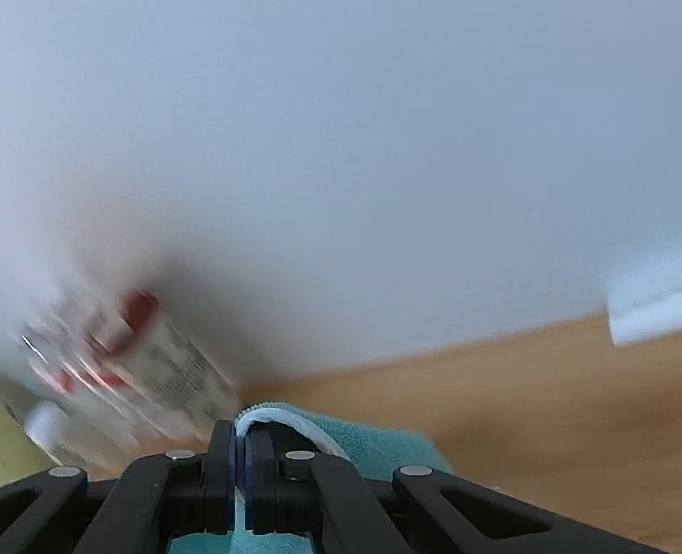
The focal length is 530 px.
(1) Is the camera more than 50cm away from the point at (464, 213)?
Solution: Nope.
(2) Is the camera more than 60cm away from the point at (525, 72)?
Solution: Nope.
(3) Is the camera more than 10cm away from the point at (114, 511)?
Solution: Nope.
